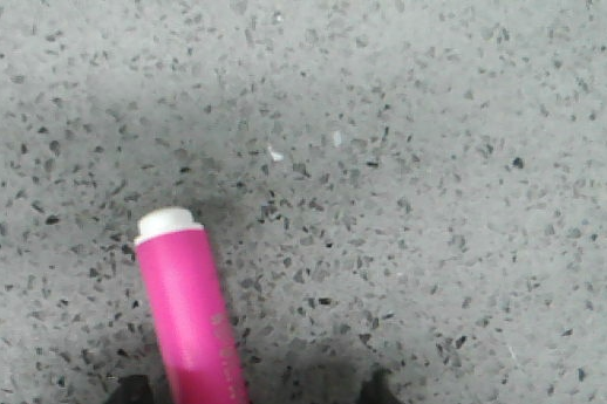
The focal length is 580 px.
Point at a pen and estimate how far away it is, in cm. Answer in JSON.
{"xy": [199, 388], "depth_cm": 11.6}
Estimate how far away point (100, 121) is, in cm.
13.4
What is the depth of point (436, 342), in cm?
13.7
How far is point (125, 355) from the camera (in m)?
0.129
